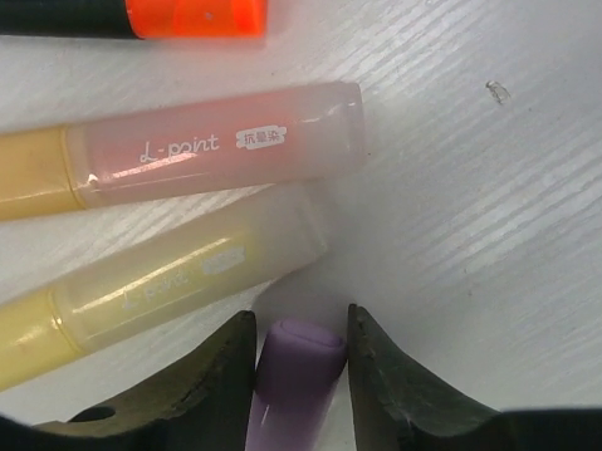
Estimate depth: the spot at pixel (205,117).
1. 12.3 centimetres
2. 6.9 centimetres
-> 1.
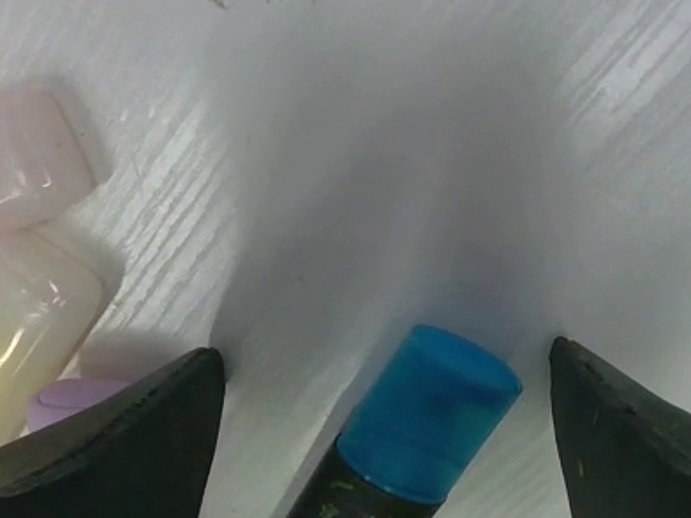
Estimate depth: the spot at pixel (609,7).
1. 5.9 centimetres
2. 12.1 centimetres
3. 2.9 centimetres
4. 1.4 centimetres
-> 2.
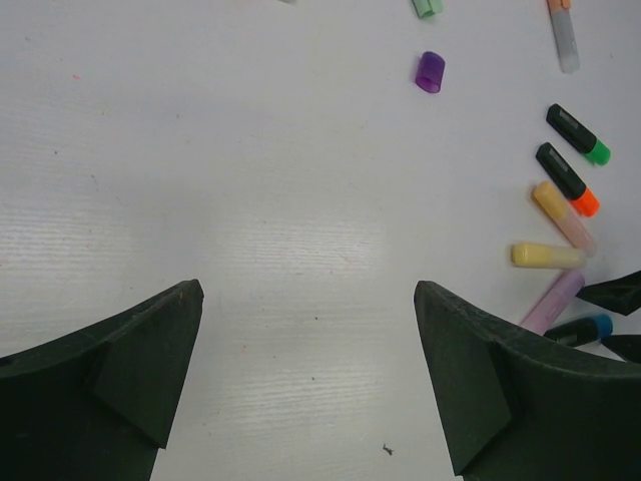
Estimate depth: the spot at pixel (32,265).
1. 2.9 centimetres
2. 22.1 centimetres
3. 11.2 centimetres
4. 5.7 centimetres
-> 2.
